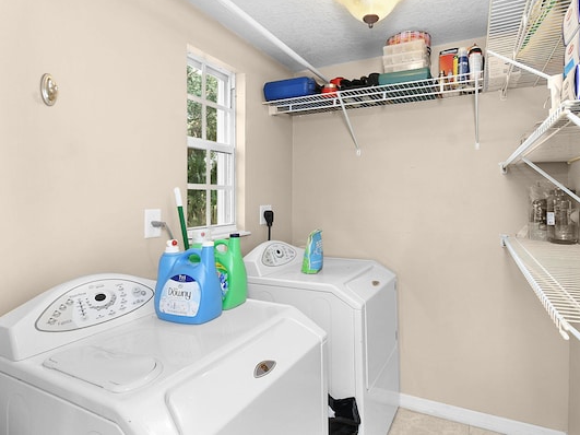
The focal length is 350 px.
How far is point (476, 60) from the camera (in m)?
2.012
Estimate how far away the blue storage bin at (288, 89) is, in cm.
237.3
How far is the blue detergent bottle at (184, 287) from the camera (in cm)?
127.7
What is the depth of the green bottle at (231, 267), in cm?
146.1
